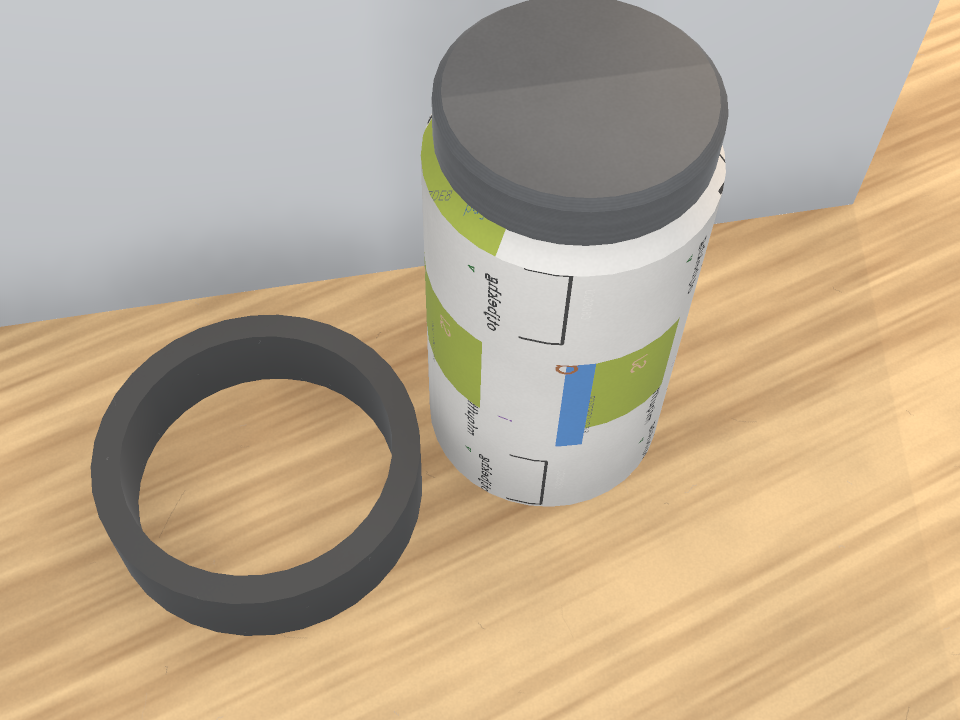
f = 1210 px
I'd like the distance from the camera to the jar at <564, 239>. I need it in centimeters. Answer: Approximately 25.3 cm.
Depth estimate for the spot at <788, 395>, please. I need it in centimeters. Answer: Approximately 38.2 cm.
Camera distance of the spot at <686, 114> (centimeters)? Answer: Approximately 25.7 cm.
Would you say the spot at <411, 173> lies more than 30 cm from where the camera is? Answer: Yes.
What's the distance to the spot at <346, 360> from the camera position (centimeters)? Answer: Approximately 35.8 cm.
depth of the spot at <183, 393>
I need it in centimeters. Answer: Approximately 36.8 cm.
